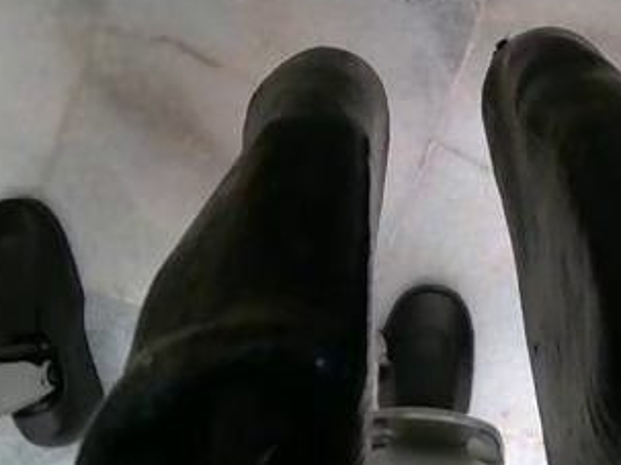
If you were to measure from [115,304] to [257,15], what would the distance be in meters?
0.257

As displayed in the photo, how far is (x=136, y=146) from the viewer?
67.5cm

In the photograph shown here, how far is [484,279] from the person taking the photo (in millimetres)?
646

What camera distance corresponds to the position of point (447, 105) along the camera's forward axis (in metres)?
0.634

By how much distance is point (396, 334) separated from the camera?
646mm

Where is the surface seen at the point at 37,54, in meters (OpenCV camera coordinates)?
(-0.216, -0.143, 0.679)

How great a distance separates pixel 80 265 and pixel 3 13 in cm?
21.1

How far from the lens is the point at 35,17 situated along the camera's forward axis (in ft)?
2.218

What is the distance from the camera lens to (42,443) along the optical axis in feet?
2.285

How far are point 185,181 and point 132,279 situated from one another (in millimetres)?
90

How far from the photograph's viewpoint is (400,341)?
2.099 feet

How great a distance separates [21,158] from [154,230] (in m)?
0.122

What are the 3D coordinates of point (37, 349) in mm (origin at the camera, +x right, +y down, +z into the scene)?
(-201, 85, 656)

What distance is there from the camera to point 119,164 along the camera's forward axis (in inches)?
26.72

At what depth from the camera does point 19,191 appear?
69.3 cm

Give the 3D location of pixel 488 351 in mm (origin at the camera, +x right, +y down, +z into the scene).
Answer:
(141, 94, 652)
